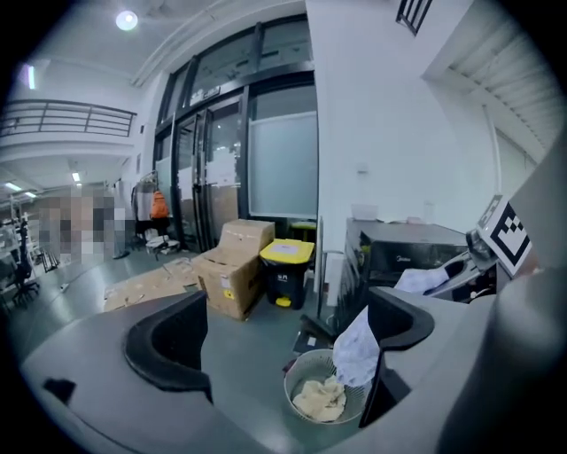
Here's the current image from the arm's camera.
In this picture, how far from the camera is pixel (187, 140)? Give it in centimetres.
176.2 centimetres.
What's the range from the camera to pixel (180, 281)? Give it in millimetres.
1319 millimetres.
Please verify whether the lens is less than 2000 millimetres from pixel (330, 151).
Yes.
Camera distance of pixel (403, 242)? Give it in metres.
0.316 metres.
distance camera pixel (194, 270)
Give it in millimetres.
978 millimetres.
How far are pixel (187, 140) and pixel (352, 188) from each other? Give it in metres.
2.633 metres.
